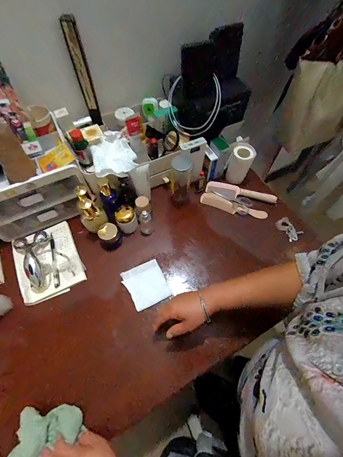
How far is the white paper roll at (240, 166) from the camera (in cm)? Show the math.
Endpoints: (248, 143), (229, 183)
Real span ≈ 13.9 cm
Apparent span = sqrt((248 - 229)^2 + (183 - 143)^2) = 44 px
Focal length ≈ 220 px
Depth = focal length * real span / apparent span = 220 * 13.9 / 44 = 69.5 cm
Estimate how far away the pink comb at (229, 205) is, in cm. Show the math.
Endpoints: (201, 195), (266, 218)
Real span ≈ 21.7 cm
Apparent span = sqrt((266 - 201)^2 + (218 - 195)^2) = 69 px
Depth = focal length * real span / apparent span = 220 * 21.7 / 69 = 69.2 cm
